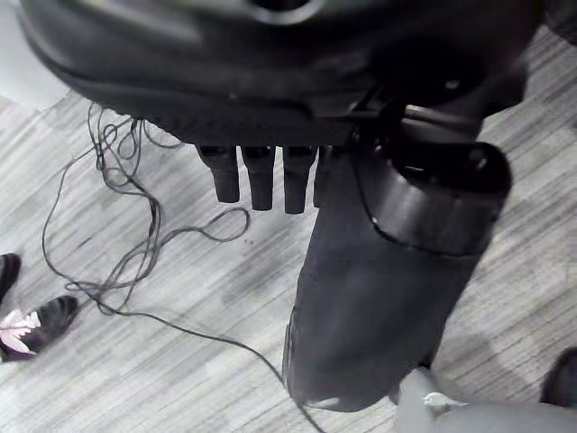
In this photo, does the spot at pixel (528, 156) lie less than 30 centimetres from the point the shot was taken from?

no

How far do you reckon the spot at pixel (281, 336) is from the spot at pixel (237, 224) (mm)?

That's roughly 292 millimetres.

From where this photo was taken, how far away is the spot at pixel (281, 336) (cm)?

Looks like 60.8 centimetres.

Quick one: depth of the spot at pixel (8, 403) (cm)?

About 77.7 centimetres from the camera.

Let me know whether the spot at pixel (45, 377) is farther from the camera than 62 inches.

no

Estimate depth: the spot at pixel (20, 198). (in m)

The camera is 0.937 metres from the spot at pixel (20, 198).

